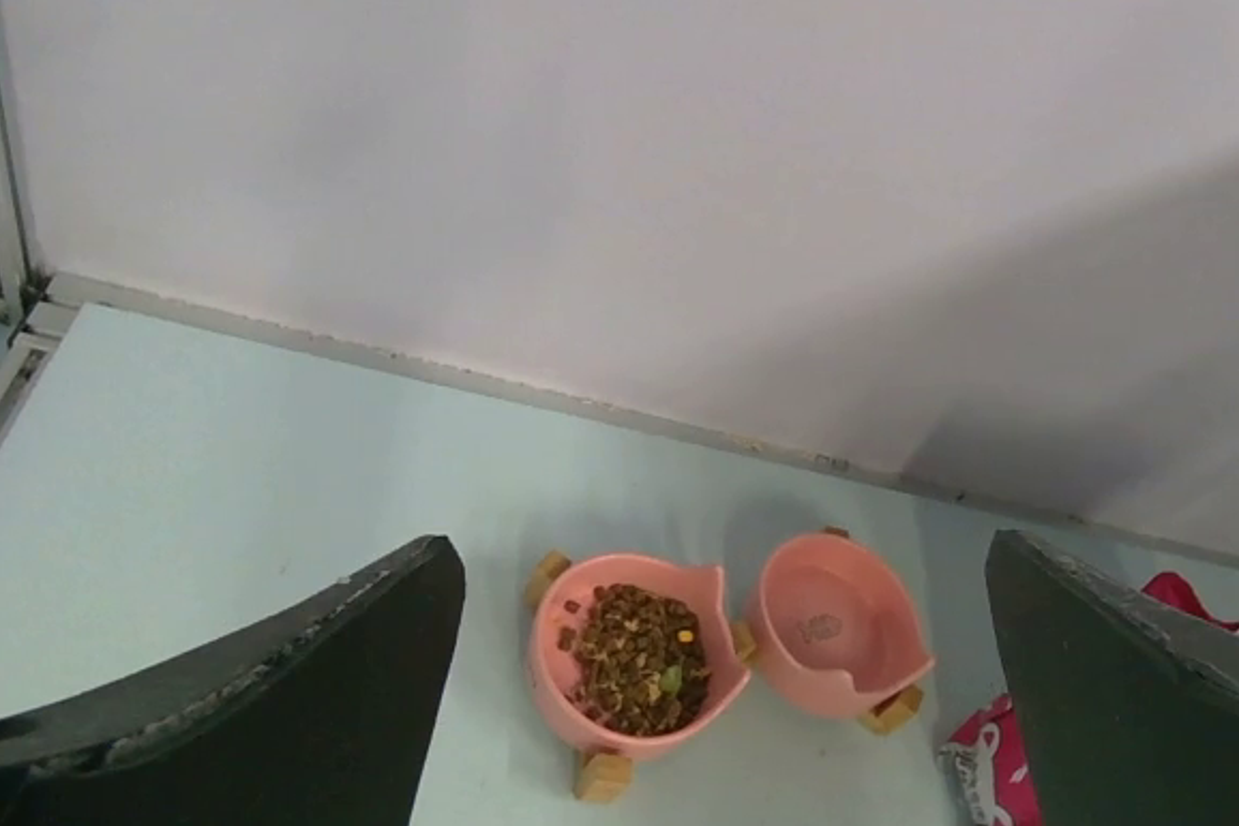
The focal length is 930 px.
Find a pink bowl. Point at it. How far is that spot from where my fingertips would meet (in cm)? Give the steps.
Where the fingertips would meet: at (720, 559), depth ≈ 14.9 cm
Pink bowl: at (689, 584), depth ≈ 60.5 cm
Ahead = object depth - fingertip depth = 60.5 - 14.9 = 45.6 cm
Right of the fingertips ≈ -2.6 cm
Down from the fingertips ≈ 7.5 cm
Total distance = √(ahead² + right² + down²) = √(45.6² + (-2.6)² + 7.5²) = 46.3 cm
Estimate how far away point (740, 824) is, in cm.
57.4
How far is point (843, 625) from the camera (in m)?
0.672
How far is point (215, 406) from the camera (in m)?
0.606
